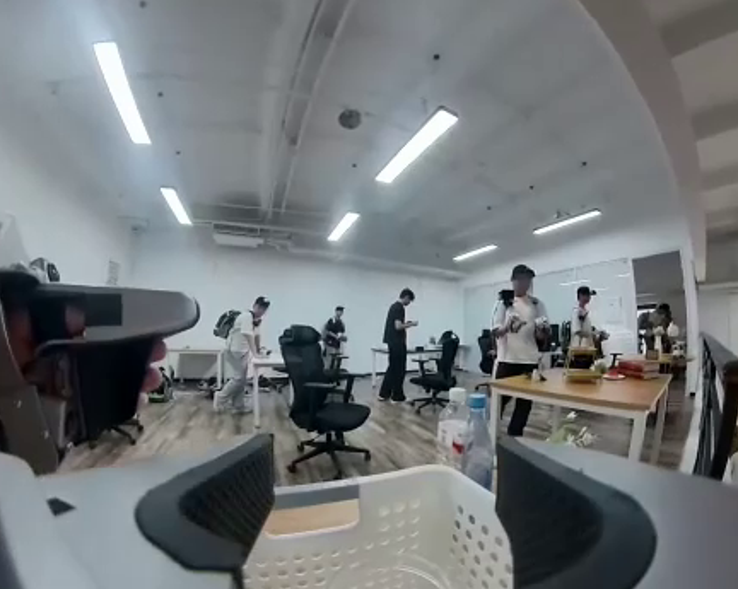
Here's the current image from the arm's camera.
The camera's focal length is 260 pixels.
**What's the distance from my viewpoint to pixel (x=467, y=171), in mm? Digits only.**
3981

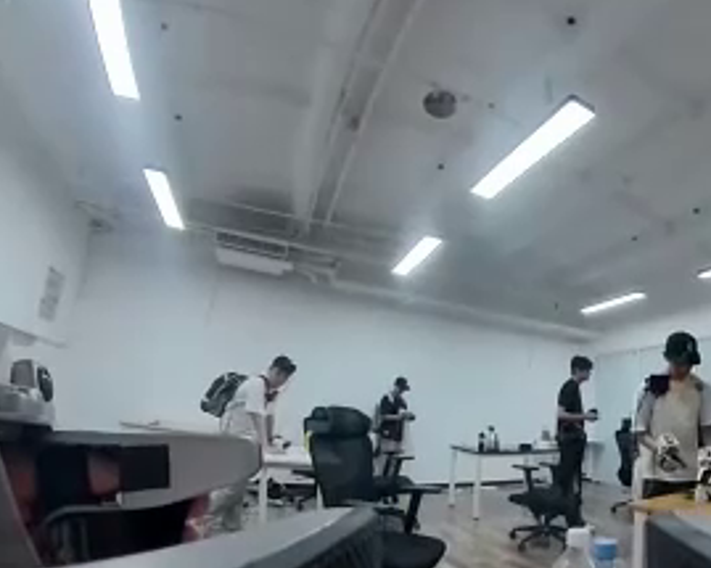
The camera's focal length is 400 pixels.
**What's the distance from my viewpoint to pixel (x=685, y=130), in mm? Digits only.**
2687

